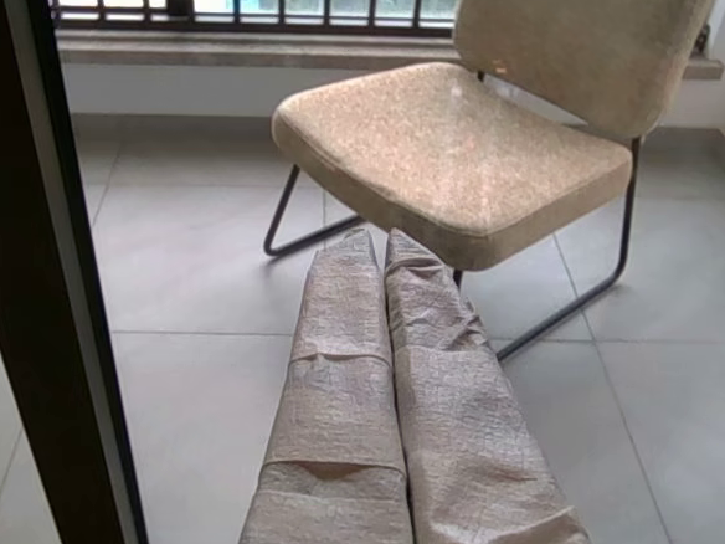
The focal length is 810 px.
How far apart, point to point, are the spot at (x=486, y=134) and the spot at (x=447, y=119) in meters? Reply in plain English.
=> About 0.10 metres apart.
The spot at (x=174, y=419): less than 3 metres from camera? Answer yes or no.
=> yes
In terms of distance to the camera, which is greater: the spot at (x=111, y=101) or the spot at (x=129, y=391)? Reply in plain English.
=> The spot at (x=111, y=101), I'd say.
Distance of the spot at (x=447, y=119) from the lens in meters? Reply in plain English.
=> The depth is 1.73 metres.
How far does the spot at (x=702, y=327) lie from the point of view of this shot in meters? Reply in plain English.
=> I'd say 1.80 metres.
Camera distance of the spot at (x=486, y=134) in meters? Reply in plain English.
=> Close to 1.68 metres.
Depth estimate for the spot at (x=174, y=328), please. Give it in meters. Reply in plain English.
=> It's about 1.75 metres away.
